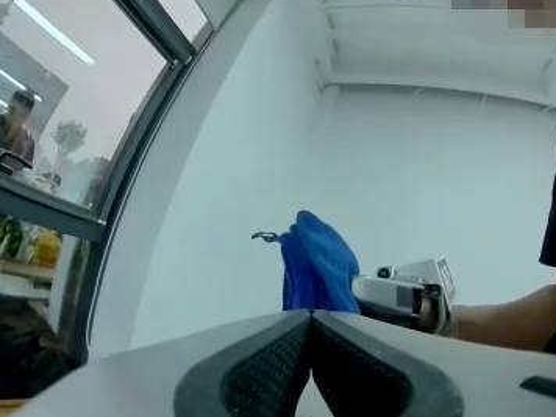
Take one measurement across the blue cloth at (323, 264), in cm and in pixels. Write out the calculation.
Physical size ≈ 6.8 cm
Opposite edges: (284, 280), (352, 253)
Size in pixels = √((352 - 284)² + (280 - 253)²) = 73 px
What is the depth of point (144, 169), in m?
0.772
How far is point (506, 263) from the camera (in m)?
1.160
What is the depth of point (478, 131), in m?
1.488
